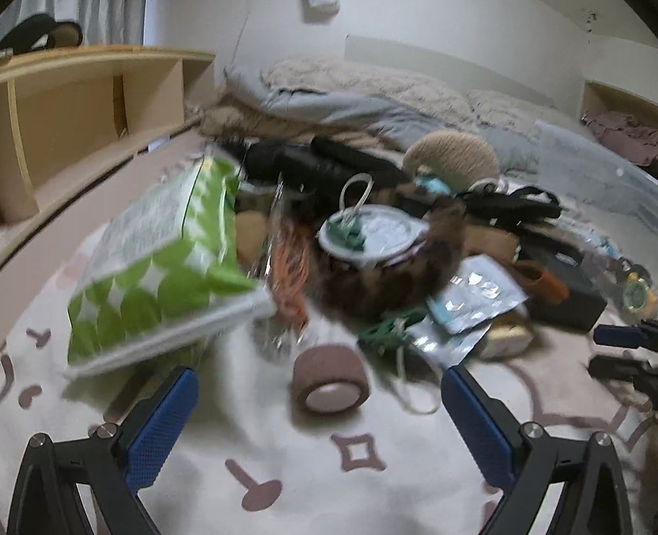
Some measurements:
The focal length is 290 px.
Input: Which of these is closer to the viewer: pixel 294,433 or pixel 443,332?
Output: pixel 294,433
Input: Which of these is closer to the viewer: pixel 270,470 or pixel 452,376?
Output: pixel 452,376
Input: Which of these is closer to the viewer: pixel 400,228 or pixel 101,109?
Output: pixel 400,228
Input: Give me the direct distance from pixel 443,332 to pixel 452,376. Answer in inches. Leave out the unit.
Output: 3.6
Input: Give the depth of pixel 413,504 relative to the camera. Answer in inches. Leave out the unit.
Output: 4.2
